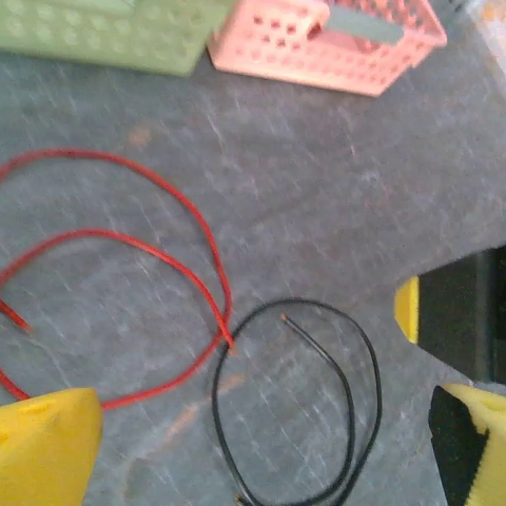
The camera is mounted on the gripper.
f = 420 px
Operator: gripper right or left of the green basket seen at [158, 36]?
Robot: Right.
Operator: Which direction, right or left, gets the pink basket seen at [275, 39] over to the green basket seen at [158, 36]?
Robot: Left.
